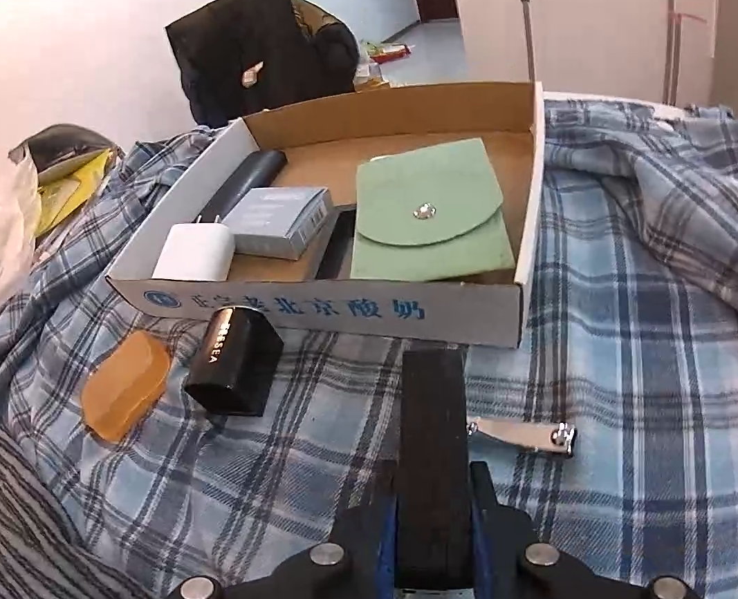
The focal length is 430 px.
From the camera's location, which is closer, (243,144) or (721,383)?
(721,383)

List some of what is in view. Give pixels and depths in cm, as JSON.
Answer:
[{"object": "white charger", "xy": [196, 251], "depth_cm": 22.7}, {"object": "green pouch", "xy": [428, 213], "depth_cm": 19.2}, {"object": "dark tube", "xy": [248, 179], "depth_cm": 30.5}, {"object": "grey-blue carton", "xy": [283, 217], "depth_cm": 24.0}, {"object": "shallow cardboard box", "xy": [359, 314], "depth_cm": 17.7}, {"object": "nail clipper", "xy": [525, 436], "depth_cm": 13.4}]

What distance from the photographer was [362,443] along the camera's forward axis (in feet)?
0.52

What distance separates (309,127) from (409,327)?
0.22 metres

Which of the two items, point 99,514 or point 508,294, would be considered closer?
point 508,294

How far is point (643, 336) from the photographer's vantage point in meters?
0.15

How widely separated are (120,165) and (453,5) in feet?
13.79

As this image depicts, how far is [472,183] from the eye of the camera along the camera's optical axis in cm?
19.7

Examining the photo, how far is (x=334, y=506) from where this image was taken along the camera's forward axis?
0.468 feet

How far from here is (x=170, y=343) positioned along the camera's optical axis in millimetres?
226

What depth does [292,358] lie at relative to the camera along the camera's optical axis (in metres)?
0.20

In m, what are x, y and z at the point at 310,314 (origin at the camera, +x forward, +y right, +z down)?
(0.189, -0.026, 0.006)

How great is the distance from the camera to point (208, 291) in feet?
0.65

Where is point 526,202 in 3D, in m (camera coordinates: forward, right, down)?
(0.221, 0.085, -0.056)

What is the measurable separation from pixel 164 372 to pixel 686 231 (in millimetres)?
269

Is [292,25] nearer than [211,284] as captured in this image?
No

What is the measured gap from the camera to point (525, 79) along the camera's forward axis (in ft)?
4.65

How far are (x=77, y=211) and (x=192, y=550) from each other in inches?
17.74
